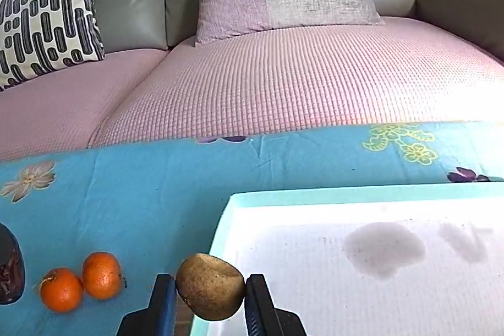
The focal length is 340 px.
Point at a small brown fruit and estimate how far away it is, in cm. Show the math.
Location: (209, 287)
Edge pixels: (192, 312), (226, 261)
Size in pixels = sqrt((226 - 192)^2 + (312 - 261)^2) = 61 px
Physical size ≈ 2.2 cm
Depth = focal length * physical size / size in pixels = 340 * 2.2 / 61 = 12.3 cm
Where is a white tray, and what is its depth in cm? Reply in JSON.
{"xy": [373, 199], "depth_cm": 22.6}
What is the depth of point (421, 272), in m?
0.192
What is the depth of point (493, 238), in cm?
18.8
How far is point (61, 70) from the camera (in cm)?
78.4
